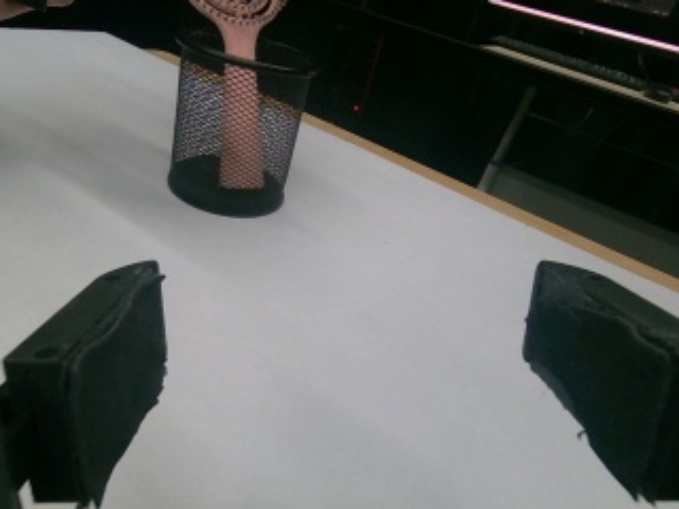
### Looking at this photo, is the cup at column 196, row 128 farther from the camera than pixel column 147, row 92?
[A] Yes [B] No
B

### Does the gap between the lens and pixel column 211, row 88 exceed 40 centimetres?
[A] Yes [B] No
B

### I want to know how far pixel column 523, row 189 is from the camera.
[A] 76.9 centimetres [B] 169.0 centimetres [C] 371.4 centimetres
B

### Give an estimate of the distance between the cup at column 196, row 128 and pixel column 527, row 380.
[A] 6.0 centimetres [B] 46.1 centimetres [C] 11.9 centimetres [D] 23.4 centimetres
D

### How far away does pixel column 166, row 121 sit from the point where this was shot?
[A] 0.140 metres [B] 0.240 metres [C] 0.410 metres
C

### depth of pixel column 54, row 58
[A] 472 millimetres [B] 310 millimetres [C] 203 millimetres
A

